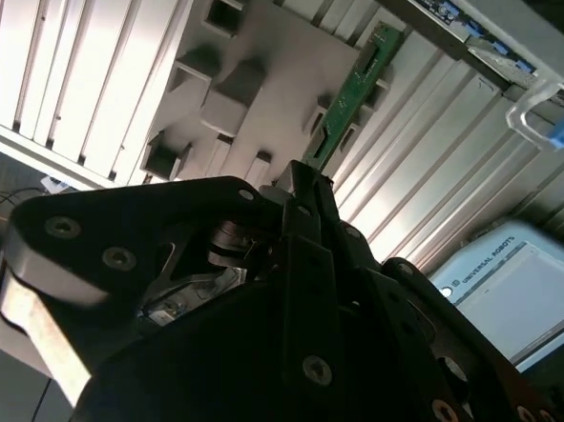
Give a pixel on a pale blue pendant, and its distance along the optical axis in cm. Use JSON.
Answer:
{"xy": [512, 279], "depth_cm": 46.8}

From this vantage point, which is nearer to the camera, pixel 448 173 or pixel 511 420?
pixel 511 420

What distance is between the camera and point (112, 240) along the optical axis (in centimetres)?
7.8

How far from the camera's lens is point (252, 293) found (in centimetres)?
8.6

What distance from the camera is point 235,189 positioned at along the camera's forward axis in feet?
0.38

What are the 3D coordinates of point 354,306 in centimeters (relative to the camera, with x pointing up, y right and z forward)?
(-2.6, 1.9, 10.1)

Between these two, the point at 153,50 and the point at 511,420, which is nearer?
the point at 511,420

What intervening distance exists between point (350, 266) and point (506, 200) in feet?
1.36

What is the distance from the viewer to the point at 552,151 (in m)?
0.41

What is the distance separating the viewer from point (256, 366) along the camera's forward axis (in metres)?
0.07

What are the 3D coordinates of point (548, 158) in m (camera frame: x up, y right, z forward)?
(0.058, 0.295, 0.415)

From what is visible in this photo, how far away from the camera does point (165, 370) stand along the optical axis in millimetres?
62

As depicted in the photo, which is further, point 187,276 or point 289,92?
point 289,92

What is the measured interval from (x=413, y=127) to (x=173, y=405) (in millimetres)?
403

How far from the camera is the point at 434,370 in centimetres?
7.7

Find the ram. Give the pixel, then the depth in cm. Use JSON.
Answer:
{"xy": [352, 93], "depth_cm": 17.2}

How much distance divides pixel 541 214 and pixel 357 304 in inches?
17.93

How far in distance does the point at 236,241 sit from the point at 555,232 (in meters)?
0.49

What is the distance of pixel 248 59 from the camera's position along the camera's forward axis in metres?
0.38

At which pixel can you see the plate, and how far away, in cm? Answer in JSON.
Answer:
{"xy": [282, 50], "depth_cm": 37.0}
